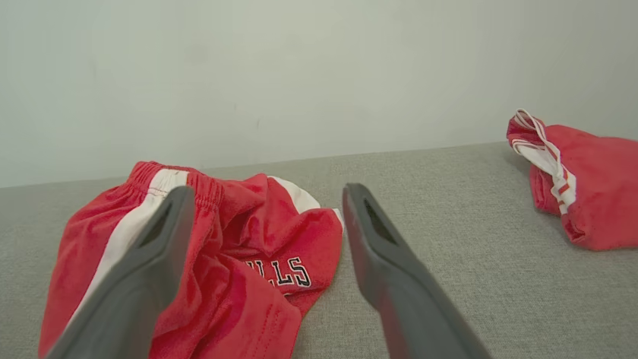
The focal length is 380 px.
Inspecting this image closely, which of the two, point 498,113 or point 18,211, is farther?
point 498,113

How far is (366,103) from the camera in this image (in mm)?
620

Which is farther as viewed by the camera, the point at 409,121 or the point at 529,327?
the point at 409,121

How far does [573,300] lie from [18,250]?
1.515 ft

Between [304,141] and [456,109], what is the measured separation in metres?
0.25

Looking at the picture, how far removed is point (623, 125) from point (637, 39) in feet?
0.42

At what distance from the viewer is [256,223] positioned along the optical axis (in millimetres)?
261

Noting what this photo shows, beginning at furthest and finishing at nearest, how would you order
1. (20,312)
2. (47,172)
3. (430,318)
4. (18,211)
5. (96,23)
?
(47,172) → (96,23) → (18,211) → (20,312) → (430,318)

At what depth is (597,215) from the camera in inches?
11.00

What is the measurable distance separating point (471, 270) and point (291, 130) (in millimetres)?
433

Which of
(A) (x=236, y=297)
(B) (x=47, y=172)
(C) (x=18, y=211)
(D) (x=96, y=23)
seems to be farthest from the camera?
(B) (x=47, y=172)

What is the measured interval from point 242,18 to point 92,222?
1.522 feet

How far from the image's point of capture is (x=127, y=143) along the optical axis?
0.66 metres

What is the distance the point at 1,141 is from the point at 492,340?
2.870 ft

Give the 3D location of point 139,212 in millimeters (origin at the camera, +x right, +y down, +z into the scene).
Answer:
(-98, 18, 193)

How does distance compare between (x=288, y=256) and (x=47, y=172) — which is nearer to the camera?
(x=288, y=256)

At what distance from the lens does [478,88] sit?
23.81 inches

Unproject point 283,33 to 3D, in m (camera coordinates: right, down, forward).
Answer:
(-0.055, -0.226, 0.577)

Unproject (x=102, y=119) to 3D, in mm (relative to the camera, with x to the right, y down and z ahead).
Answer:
(-397, -112, 646)

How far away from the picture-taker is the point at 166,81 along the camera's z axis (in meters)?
0.61

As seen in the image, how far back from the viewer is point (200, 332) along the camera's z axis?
189 mm

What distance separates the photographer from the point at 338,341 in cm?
22.5

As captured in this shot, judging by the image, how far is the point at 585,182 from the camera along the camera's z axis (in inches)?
11.89
